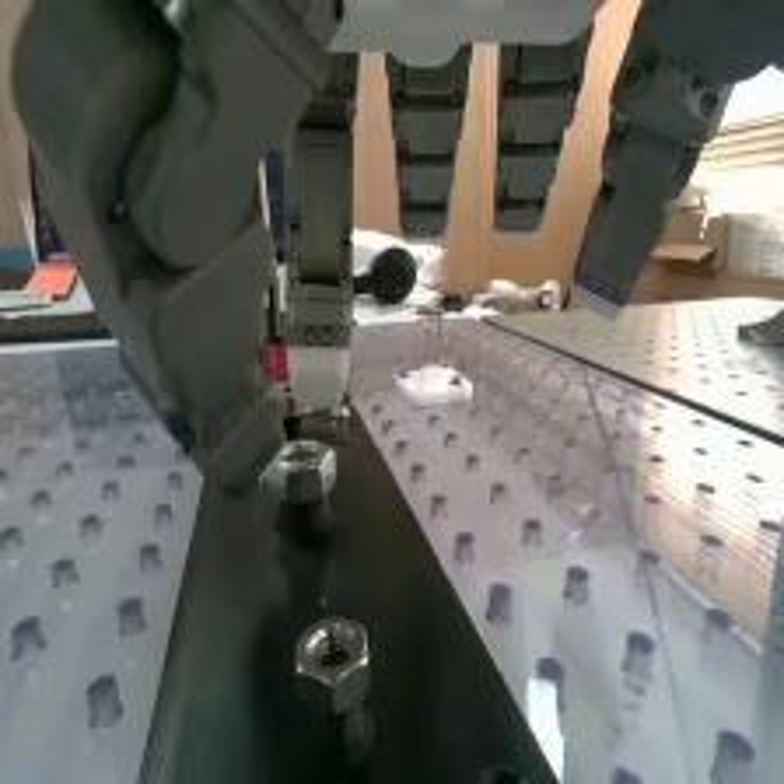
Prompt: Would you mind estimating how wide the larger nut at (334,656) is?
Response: 13 millimeters

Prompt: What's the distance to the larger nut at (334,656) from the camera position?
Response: 86 millimeters

